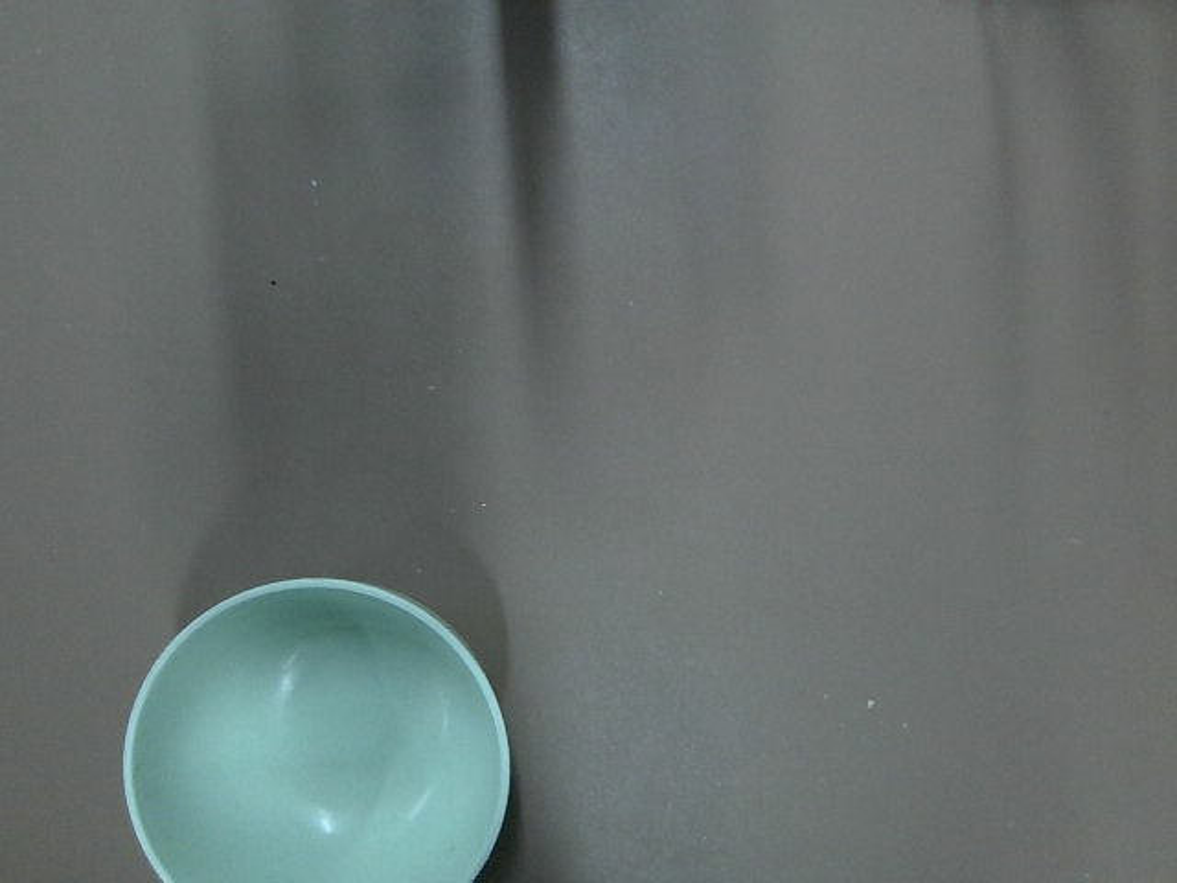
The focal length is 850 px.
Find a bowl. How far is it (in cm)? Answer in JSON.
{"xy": [317, 734], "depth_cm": 34.3}
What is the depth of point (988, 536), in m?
0.353
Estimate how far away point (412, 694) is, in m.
0.344
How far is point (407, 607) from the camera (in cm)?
29.9
